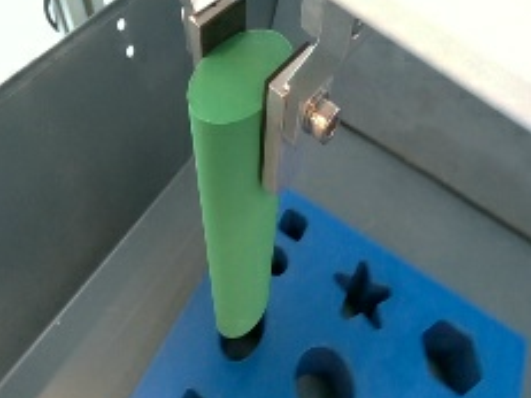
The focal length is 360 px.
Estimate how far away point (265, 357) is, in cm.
26.2
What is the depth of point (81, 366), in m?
0.309
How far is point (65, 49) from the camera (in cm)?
28.5
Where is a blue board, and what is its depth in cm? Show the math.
Location: (366, 380)
Edges: (162, 348), (522, 348)
Size in the image = 522 - 162 = 360 px
Actual size: about 26.8 cm
Depth = focal length * actual size / size in the image = 360 * 26.8 / 360 = 26.8 cm
